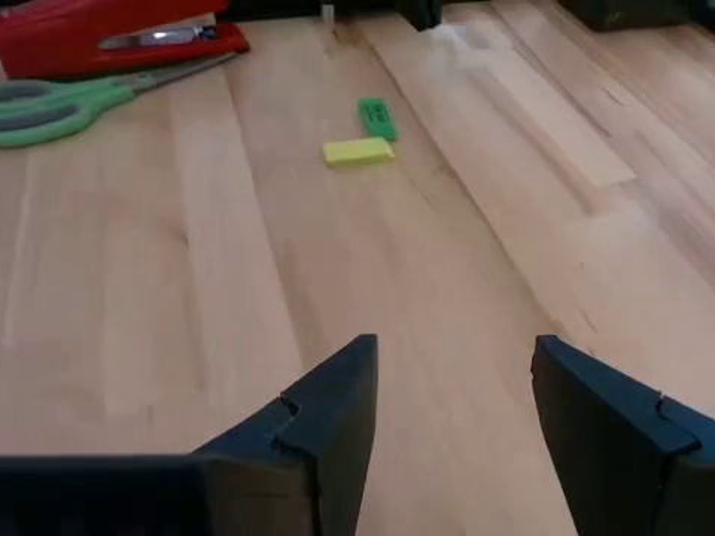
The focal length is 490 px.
> A vertical partition drawn in the image halfway between the green eraser seen at x=374, y=110 and the stapler seen at x=58, y=37 splits the picture in two. Which part holds the green eraser seen at x=374, y=110: left or right?
right
> If the gripper swept sideways toward the yellow eraser seen at x=356, y=151, which of its sides, left or right, would the gripper reach first, as seen from the camera?
right
> If this image were projected onto a thin translucent screen, which side of the stapler seen at x=58, y=37 would the green eraser seen at x=374, y=110 seem to be on, right or left, to someone standing behind the screen?
left
> If you spun the picture half a turn, which of the stapler seen at x=58, y=37 or the yellow eraser seen at x=356, y=151 would sit higher in the frame?
the yellow eraser
